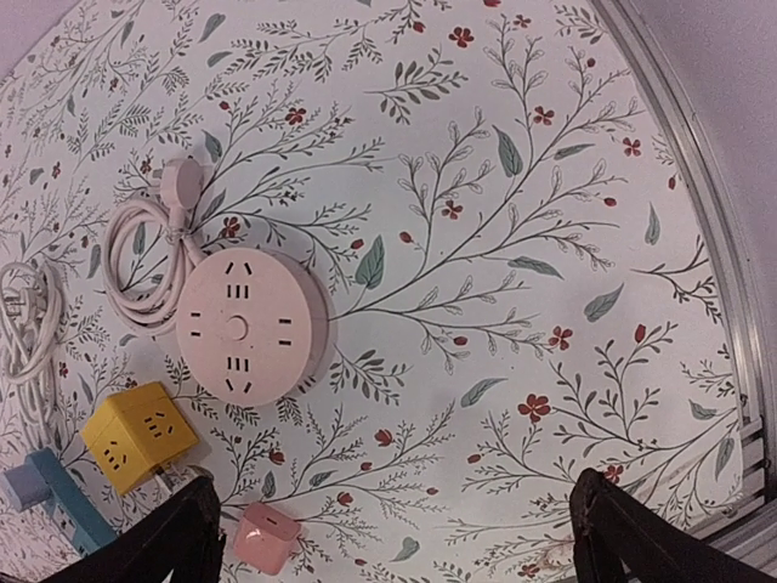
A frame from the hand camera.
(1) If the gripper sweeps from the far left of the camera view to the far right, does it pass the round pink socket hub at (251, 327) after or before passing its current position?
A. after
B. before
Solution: B
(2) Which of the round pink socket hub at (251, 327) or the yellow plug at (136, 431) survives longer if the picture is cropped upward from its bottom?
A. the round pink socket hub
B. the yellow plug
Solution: A
